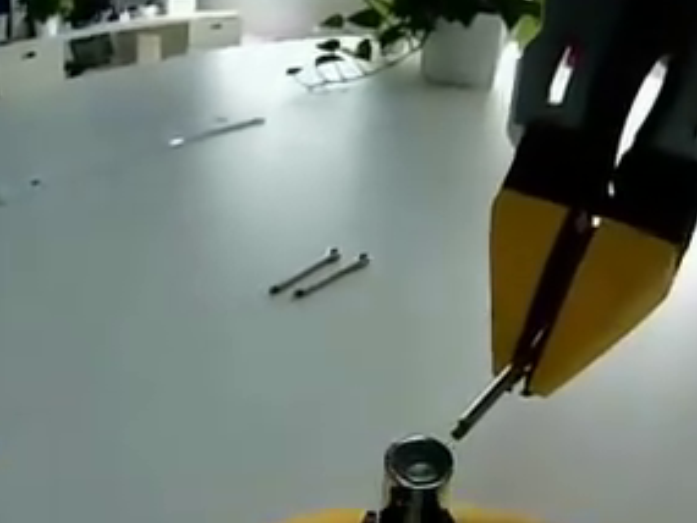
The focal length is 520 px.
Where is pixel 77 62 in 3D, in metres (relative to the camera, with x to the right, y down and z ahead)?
(-2.309, -1.679, 3.711)

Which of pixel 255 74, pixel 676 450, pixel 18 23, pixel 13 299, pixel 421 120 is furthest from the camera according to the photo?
pixel 18 23

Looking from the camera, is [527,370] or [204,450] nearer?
[527,370]

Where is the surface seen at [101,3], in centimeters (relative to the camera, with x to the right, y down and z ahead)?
(-181.6, -186.0, 310.9)

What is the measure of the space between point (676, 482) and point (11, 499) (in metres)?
0.244

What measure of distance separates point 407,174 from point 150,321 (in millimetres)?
250

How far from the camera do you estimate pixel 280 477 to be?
0.162 m

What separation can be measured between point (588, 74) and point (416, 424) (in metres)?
0.134

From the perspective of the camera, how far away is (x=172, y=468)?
16.2 centimetres

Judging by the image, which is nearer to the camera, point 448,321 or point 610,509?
point 610,509

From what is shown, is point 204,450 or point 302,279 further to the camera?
point 302,279

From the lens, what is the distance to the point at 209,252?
292 millimetres

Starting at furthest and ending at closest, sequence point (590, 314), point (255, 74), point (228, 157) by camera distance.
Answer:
point (255, 74), point (228, 157), point (590, 314)

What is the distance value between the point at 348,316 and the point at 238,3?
4133mm

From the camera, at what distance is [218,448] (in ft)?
0.565

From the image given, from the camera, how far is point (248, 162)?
42.8 cm

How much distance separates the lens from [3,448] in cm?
15.8

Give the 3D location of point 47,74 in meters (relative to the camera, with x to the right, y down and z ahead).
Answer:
(-1.670, -1.032, 2.375)

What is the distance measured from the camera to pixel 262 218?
0.335m

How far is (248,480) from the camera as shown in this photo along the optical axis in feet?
0.528

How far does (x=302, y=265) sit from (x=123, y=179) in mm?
205

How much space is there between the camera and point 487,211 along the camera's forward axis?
0.362 meters

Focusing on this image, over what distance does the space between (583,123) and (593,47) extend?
0.027 meters
